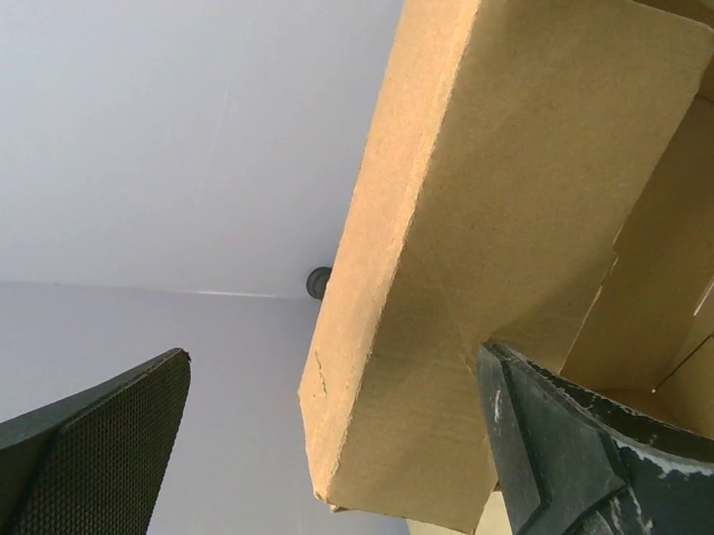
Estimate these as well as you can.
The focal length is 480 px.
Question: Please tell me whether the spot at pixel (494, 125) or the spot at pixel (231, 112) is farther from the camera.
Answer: the spot at pixel (231, 112)

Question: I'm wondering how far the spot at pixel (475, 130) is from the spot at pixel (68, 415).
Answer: 11.5 cm

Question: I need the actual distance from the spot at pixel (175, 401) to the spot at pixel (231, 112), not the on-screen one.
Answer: 45.3 cm

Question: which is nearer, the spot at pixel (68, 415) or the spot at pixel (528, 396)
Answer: the spot at pixel (68, 415)

